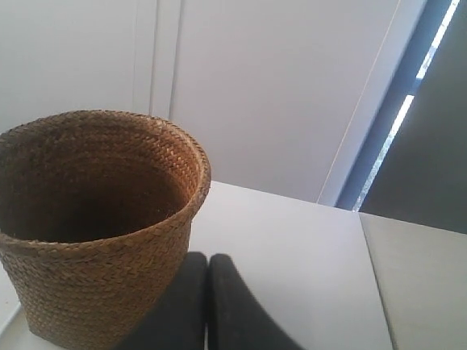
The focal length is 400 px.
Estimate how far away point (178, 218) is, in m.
0.37
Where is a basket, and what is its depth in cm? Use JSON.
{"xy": [84, 199], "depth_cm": 58.3}
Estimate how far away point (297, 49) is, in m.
1.07
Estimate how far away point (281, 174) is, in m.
1.30
